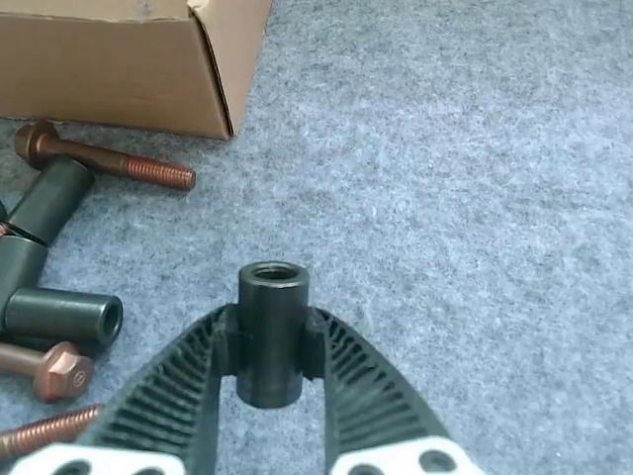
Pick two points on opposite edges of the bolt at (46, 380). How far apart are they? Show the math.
Real span ≈ 1.5 cm
Endpoints: (46, 354), (47, 402)
Span in pixels = √((47 - 46)² + (402 - 354)²) = 48 px
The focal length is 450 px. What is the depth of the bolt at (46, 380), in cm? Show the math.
Distance from the camera = focal length × real span / span in pixels = 450 × 1.5 / 48 = 14.1 cm
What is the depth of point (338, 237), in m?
0.173
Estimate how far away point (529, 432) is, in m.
0.145
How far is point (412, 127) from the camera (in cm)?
19.3
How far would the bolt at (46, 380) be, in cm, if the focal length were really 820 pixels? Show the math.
Distance from the camera = focal length × real span / span in pixels = 820 × 1.5 / 48 = 25.6 cm
